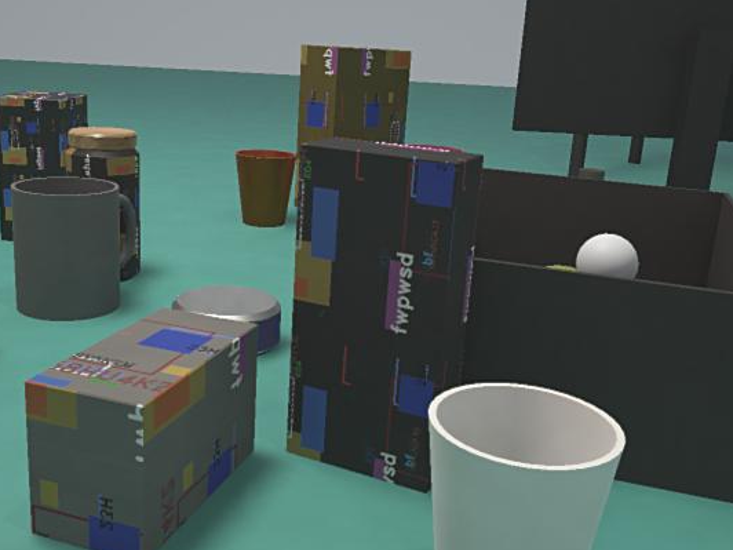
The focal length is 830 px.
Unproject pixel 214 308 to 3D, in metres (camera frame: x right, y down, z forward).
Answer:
(-0.115, 0.025, 0.629)

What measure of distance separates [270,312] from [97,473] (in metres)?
0.272

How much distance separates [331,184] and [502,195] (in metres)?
0.433

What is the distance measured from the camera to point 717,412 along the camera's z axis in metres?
0.463

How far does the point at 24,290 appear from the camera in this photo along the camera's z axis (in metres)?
0.678

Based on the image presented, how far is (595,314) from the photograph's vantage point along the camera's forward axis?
469 mm

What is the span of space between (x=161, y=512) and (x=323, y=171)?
0.618 ft

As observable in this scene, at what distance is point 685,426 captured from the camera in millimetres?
470

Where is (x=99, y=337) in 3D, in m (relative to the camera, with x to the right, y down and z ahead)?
(-0.210, 0.049, 0.650)

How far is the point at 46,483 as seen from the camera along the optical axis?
15.14 inches

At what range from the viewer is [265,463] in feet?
1.566

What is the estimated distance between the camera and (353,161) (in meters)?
0.432

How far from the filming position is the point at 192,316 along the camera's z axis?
0.473 metres

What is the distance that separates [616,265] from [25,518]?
0.407m

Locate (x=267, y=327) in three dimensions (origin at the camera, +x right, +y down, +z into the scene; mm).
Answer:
(-75, 40, 631)

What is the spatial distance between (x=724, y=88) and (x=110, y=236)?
90.6 cm

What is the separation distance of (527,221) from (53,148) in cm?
50.5

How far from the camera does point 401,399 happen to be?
0.451 m
